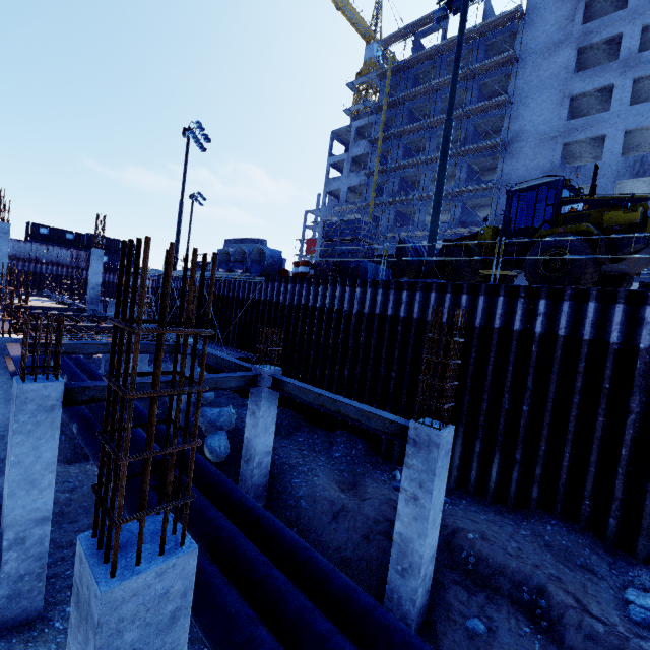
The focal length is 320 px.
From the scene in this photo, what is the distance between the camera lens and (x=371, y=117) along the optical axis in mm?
42250

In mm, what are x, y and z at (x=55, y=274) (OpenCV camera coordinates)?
(-33188, -6188, 40000)

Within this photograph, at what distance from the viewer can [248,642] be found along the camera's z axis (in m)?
4.48

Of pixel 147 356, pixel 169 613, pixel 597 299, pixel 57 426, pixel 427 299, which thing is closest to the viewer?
pixel 169 613

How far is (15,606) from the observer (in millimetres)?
5617

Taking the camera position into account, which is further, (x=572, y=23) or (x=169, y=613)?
(x=572, y=23)

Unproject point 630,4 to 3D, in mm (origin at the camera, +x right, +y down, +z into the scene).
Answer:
(24196, -25403, 25766)

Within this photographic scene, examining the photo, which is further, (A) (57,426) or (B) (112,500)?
(A) (57,426)

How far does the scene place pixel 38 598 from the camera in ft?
19.1

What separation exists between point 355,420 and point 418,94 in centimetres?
4240

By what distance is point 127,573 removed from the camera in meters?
2.08

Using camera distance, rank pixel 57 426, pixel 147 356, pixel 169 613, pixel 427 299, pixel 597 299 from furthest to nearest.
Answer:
pixel 147 356 → pixel 427 299 → pixel 597 299 → pixel 57 426 → pixel 169 613

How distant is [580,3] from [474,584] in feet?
143

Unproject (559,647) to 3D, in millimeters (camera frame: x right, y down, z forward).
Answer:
(3979, 5480, 5523)

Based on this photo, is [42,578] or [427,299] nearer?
[42,578]

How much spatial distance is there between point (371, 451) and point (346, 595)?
6395 mm

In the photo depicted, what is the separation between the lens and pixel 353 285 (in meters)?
12.8

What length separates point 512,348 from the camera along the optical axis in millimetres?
8898

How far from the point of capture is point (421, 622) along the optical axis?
611 cm

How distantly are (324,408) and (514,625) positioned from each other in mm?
5229

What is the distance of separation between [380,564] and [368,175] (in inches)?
1655

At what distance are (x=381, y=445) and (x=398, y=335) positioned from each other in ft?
13.0

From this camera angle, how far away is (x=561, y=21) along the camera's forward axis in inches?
1134
